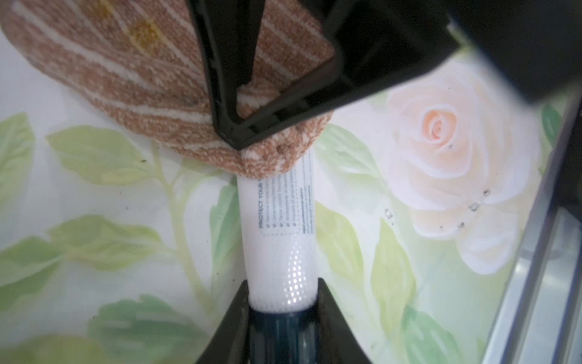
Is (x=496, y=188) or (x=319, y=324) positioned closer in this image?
(x=319, y=324)

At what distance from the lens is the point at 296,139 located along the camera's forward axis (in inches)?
3.56

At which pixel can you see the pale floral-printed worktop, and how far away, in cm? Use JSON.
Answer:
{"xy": [94, 205], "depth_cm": 9.4}

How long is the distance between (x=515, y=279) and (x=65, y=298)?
236 millimetres

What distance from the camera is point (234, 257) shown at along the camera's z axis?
0.10 m

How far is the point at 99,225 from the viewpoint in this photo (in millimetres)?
93

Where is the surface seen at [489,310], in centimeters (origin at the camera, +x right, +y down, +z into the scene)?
(11.7, 7.2, 11.7)

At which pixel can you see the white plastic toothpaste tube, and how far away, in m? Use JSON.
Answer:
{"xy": [276, 240], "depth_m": 0.083}

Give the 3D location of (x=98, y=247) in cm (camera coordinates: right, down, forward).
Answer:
(-8.4, 2.9, 9.1)

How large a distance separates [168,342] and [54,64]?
12.6 cm

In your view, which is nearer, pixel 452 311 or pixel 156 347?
pixel 156 347

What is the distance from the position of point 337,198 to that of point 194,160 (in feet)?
0.26

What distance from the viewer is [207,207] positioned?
0.333ft

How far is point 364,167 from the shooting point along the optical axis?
0.12 m

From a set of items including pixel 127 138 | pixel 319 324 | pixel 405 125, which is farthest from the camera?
pixel 405 125

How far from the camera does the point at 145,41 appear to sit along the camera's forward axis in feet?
0.33

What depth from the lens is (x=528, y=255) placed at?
12.9cm

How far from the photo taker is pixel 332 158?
12.0cm
